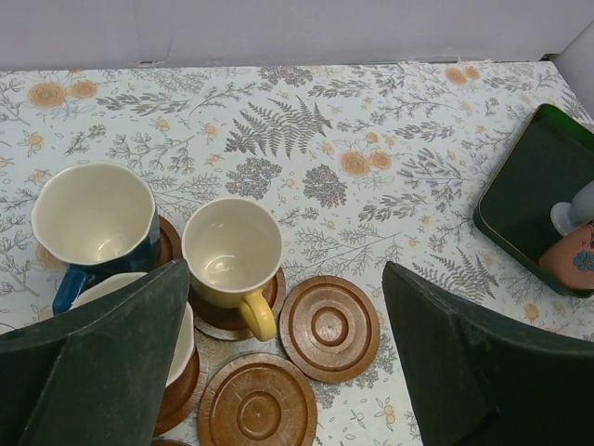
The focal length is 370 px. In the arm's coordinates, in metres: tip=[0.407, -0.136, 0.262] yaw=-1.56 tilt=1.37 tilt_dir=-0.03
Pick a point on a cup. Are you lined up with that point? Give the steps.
Cup: at (94, 216)
Spot straight below the gripper: (232, 356)
Gap right in the picture: about -0.130 m
Gap up in the picture: about 0.094 m
Picture right, in the arm's axes = (cos(yaw), sin(yaw)) = (cos(-1.56), sin(-1.56)) = (0.011, -1.000)
Picture up, in the arm's axes = (-sin(yaw), cos(yaw)) = (1.000, 0.011)
Move = gap right * picture right + gap up * picture up = -0.130 * (0.011, -1.000) + 0.094 * (1.000, 0.011) = (0.093, 0.131) m
New position = tip + move = (0.407, -0.136) + (0.093, 0.131) = (0.500, -0.005) m
Length of the move = sqrt(0.093^2 + 0.131^2) = 0.161 m
Lined up (within 0.02 m)? 0.161 >= 0.02, so no
